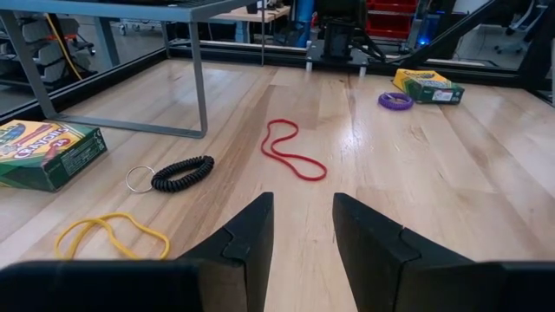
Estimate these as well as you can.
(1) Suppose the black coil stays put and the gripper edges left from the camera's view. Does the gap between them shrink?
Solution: yes
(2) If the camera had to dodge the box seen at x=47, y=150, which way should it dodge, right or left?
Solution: right
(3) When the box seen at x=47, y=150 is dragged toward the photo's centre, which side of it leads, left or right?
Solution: right
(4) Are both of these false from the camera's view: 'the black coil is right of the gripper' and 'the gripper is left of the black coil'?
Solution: yes
